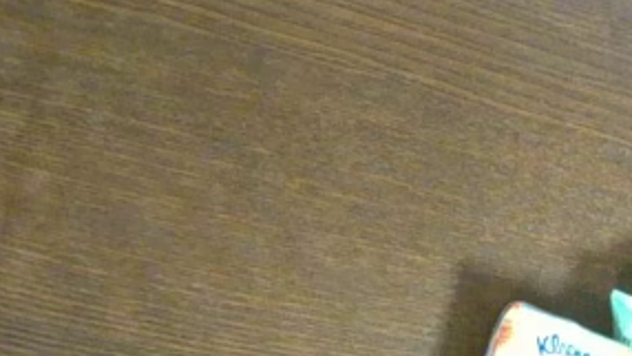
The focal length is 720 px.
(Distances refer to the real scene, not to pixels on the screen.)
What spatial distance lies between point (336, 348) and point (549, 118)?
0.144 m

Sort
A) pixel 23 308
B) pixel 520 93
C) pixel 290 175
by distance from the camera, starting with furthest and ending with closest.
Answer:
pixel 520 93 > pixel 290 175 > pixel 23 308

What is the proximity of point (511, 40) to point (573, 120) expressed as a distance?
4.8cm

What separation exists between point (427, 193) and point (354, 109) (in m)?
0.049

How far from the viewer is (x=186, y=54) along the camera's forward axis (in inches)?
12.01

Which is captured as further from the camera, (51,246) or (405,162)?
(405,162)

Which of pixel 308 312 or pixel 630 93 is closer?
pixel 308 312

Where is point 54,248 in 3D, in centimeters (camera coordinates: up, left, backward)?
(-2.7, 10.1, -28.6)

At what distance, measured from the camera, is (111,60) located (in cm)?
29.9

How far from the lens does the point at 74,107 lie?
0.294 meters

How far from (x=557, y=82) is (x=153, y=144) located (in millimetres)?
189

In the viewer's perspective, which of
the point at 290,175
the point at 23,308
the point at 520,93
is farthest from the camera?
the point at 520,93

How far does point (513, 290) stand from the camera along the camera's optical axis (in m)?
0.318

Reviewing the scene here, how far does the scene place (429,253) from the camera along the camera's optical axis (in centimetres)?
31.3

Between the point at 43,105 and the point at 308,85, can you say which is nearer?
the point at 43,105

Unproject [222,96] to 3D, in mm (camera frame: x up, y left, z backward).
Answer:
(35, 40, -306)

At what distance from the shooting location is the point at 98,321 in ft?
0.938

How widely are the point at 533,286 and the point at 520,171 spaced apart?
51mm

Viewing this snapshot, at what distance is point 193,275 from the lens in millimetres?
295

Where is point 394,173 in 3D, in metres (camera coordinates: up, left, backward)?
(0.002, -0.035, -0.315)

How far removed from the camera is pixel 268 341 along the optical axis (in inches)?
11.68

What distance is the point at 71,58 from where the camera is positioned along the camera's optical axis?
0.971 feet

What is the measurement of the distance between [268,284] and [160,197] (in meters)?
0.056
